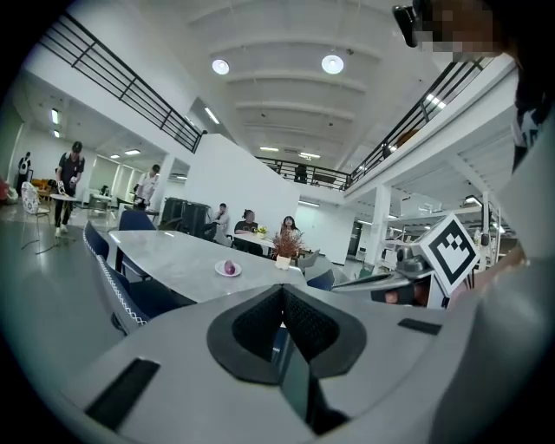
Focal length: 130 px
How far off is pixel column 399, row 241 from the eggplant near column 230, row 269? Roughly 2.56 m.
What distance separates pixel column 353, row 257 from the camera? Roughly 6.49 m.
What's the depth to pixel column 254, row 225? Roughly 2.64 m.
Depth of the eggplant near column 230, row 269 from the viewer? Roughly 0.51 m.
Give the depth of pixel column 360, row 251 relative to the camera. Roughly 6.39 m.
Pick the farther one: pixel column 200, row 185 or pixel column 362, row 255. Pixel column 362, row 255.
